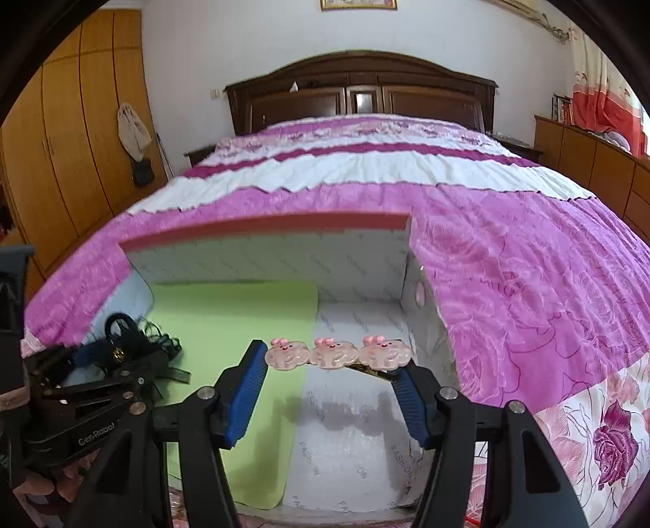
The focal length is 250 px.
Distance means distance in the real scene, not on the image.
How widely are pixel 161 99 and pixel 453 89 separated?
7.891 ft

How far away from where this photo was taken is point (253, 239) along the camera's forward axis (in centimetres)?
17.0

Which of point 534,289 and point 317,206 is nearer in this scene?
point 534,289

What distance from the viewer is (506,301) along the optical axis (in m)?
0.175

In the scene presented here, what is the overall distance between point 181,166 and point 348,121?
1648 millimetres

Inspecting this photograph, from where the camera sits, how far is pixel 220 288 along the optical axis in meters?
0.211

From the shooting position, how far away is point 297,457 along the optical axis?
11.6 centimetres

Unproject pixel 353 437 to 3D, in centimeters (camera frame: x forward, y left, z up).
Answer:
(12.3, -1.6, -8.9)

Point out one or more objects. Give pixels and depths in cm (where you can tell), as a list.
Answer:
- dark wooden headboard (362, 94): 133.1 cm
- low wooden cabinet (589, 150)

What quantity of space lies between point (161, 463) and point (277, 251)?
150mm

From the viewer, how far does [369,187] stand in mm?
402

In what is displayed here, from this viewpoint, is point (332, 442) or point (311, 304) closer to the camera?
point (332, 442)

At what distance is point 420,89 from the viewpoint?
1.234 m

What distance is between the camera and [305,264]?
0.597 feet

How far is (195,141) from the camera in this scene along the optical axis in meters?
1.712

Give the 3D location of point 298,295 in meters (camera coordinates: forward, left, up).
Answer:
(0.202, 0.022, -0.011)

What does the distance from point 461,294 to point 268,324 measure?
163 millimetres

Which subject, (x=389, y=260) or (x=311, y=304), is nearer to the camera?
(x=389, y=260)
